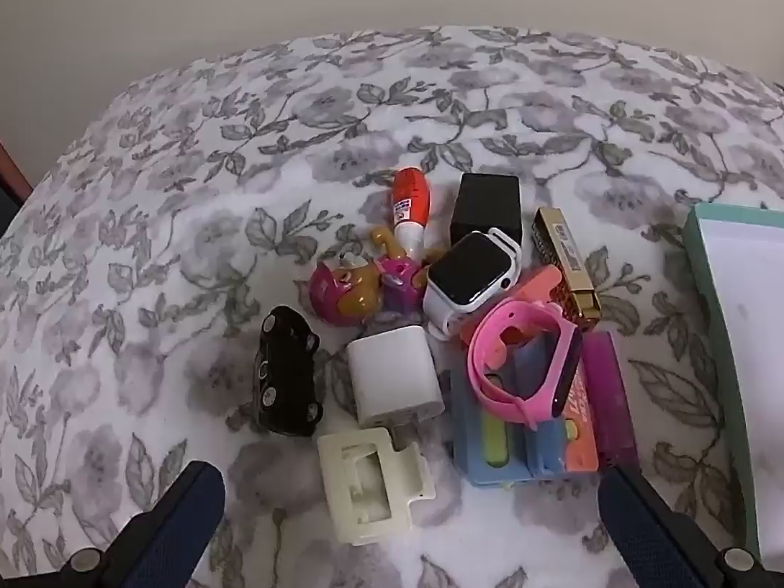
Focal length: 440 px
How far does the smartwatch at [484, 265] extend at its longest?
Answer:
I make the smartwatch at [484, 265] about 0.059 m.
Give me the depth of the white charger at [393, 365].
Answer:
Its depth is about 0.216 m.
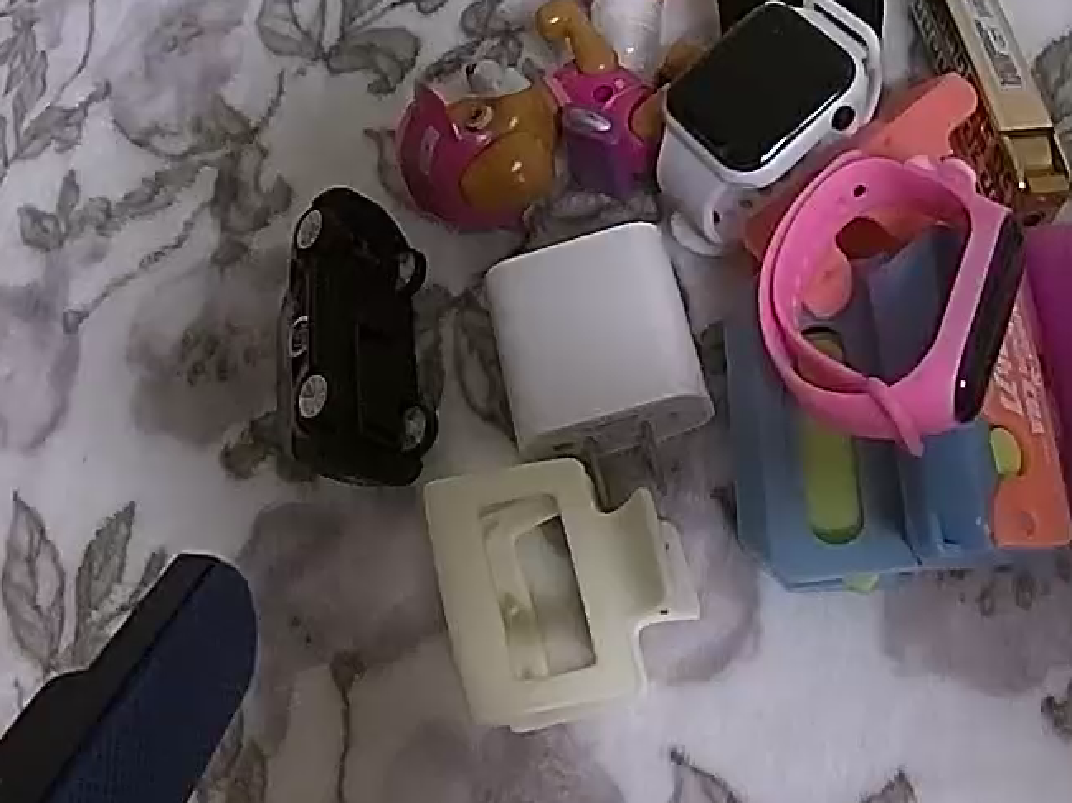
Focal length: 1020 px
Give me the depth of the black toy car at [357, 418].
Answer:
Its depth is about 0.216 m.
